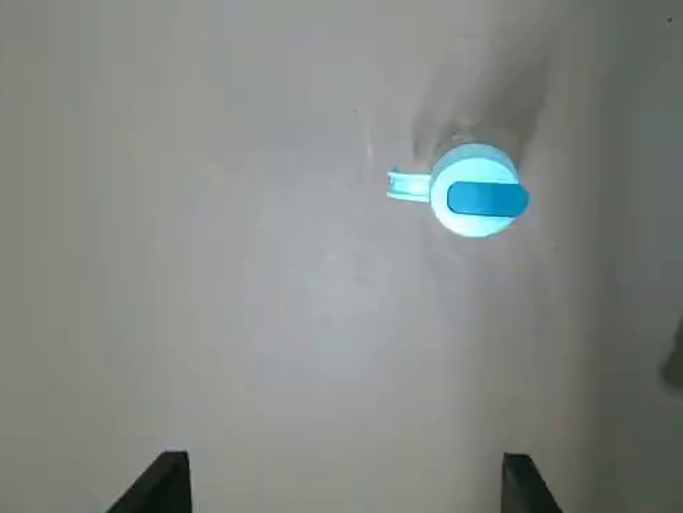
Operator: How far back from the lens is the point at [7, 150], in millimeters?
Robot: The depth is 632 mm.
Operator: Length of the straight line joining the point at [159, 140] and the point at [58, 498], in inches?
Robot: ~20.9 in
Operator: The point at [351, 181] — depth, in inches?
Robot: I'd estimate 22.2 in.
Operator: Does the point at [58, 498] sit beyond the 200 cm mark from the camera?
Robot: no
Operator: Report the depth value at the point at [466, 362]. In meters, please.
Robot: The point at [466, 362] sits about 0.585 m away.
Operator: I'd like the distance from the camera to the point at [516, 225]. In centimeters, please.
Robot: It's about 54.0 cm away.
